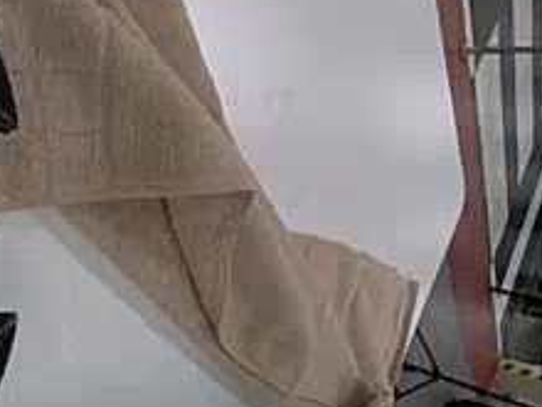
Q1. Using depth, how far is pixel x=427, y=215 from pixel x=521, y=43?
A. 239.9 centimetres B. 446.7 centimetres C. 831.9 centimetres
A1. B. 446.7 centimetres

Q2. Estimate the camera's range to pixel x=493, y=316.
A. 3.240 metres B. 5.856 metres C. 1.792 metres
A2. B. 5.856 metres

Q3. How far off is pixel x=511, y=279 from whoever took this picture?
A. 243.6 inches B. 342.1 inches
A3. A. 243.6 inches

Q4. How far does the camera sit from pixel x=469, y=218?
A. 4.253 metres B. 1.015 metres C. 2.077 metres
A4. A. 4.253 metres

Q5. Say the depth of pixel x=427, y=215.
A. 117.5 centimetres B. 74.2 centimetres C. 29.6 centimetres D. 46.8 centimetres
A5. B. 74.2 centimetres

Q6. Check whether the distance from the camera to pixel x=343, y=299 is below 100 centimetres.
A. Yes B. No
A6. A. Yes

